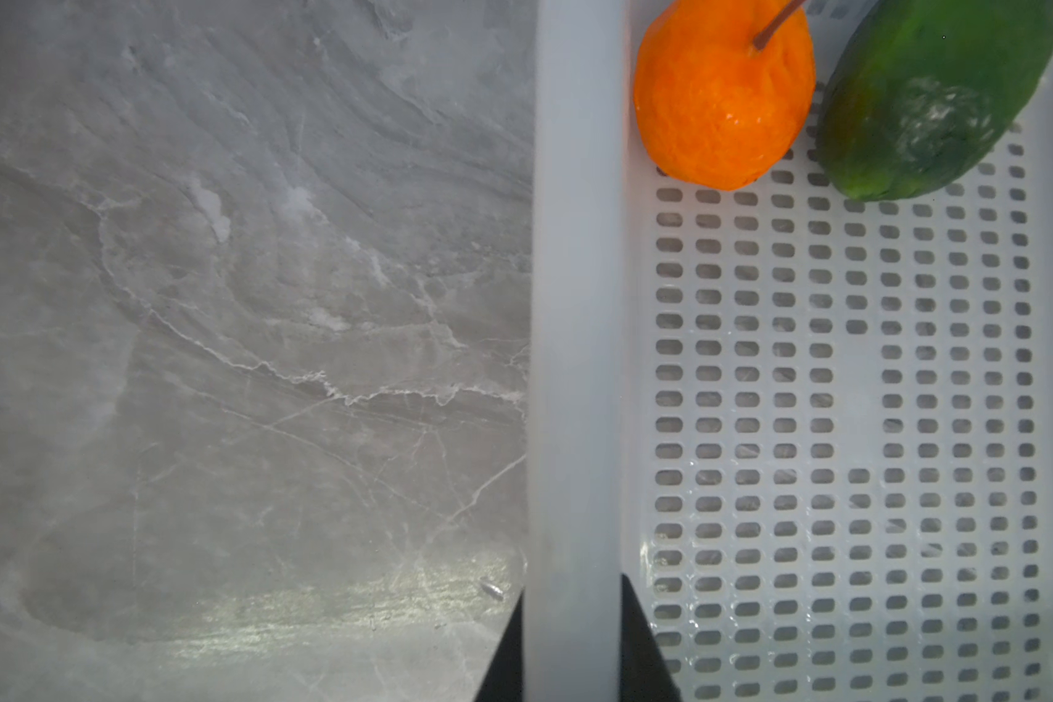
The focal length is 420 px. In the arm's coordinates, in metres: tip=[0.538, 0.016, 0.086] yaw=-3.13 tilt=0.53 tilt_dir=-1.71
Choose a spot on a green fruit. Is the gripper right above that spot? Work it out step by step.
Green fruit: pixel (942, 65)
Spot straight below the gripper: (573, 595)
Error right in the image: about 0.110 m
Error up in the image: about 0.132 m
Image right, in the arm's axes = (cos(yaw), sin(yaw)) = (cos(-3.13), sin(-3.13)) = (-1.000, -0.012)
Image up, in the arm's axes = (-sin(yaw), cos(yaw)) = (0.012, -1.000)
Move = error right * image right + error up * image up = 0.110 * (-1.000, -0.012) + 0.132 * (0.012, -1.000) = (-0.108, -0.133) m
Target = tip + move = (0.538, 0.016) + (-0.108, -0.133) = (0.430, -0.117) m
Length of the move = sqrt((-0.108)^2 + (-0.133)^2) = 0.171 m
Lined up (within 0.02 m)? 0.171 >= 0.02, so no
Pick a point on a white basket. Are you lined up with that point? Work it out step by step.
White basket: pixel (884, 430)
Spot straight below the gripper: (573, 595)
Error right in the image: about 0.133 m
Error up in the image: about 0.026 m
Image right, in the arm's axes = (cos(yaw), sin(yaw)) = (cos(-3.13), sin(-3.13)) = (-1.000, -0.012)
Image up, in the arm's axes = (-sin(yaw), cos(yaw)) = (0.012, -1.000)
Move = error right * image right + error up * image up = 0.133 * (-1.000, -0.012) + 0.026 * (0.012, -1.000) = (-0.133, -0.028) m
Target = tip + move = (0.538, 0.016) + (-0.133, -0.028) = (0.405, -0.012) m
Length of the move = sqrt((-0.133)^2 + (-0.028)^2) = 0.136 m
Lined up (within 0.02 m)? 0.136 >= 0.02, so no
